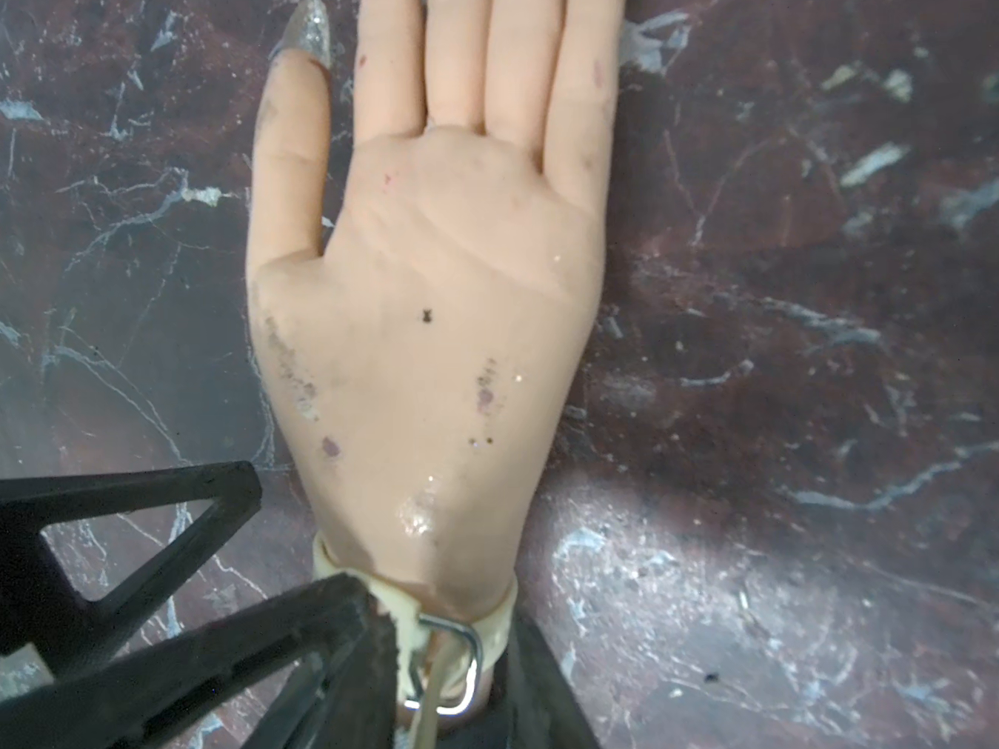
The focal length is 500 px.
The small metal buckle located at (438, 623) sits 1.4 cm from the gripper's fingertips.
